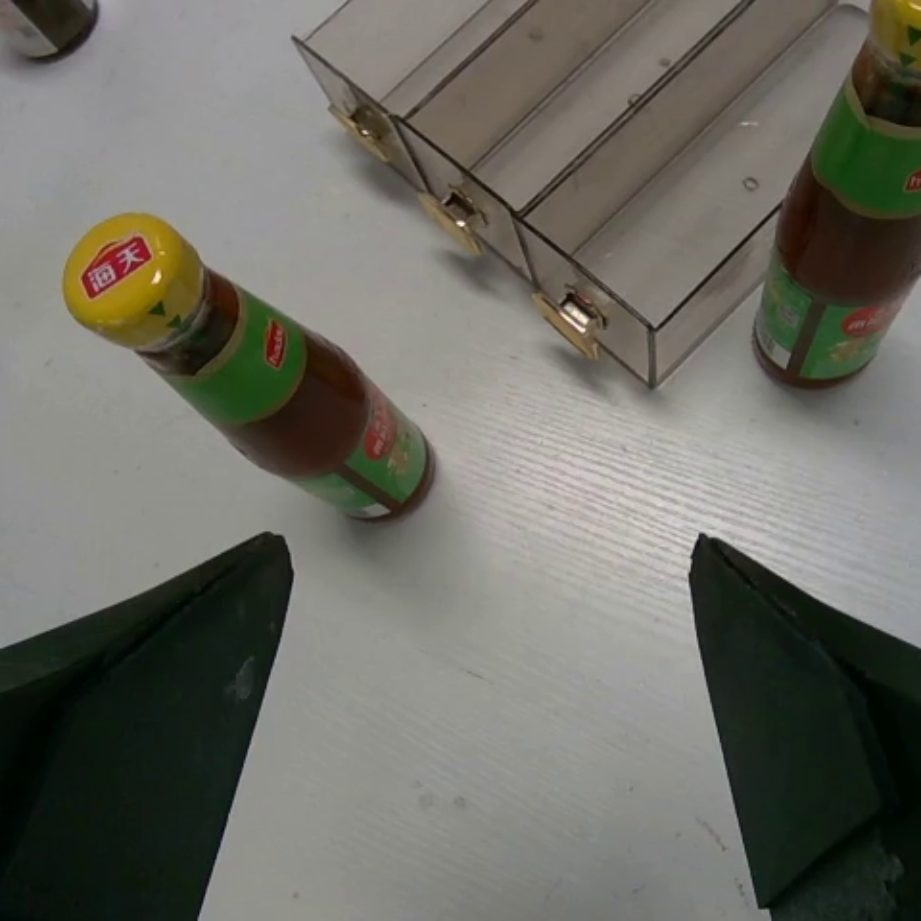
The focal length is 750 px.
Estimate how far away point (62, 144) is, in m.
0.463
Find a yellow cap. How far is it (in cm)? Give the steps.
Location: (133, 273)
Opposite edges: (86, 235), (179, 327)
Size in pixels = sqrt((179 - 86)^2 + (327 - 235)^2) = 131 px
Real size ≈ 3.3 cm
Depth = focal length * real size / size in pixels = 750 * 3.3 / 131 = 18.9 cm
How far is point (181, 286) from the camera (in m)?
0.185
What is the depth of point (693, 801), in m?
0.299
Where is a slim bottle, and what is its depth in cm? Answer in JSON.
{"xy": [862, 219], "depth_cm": 22.0}
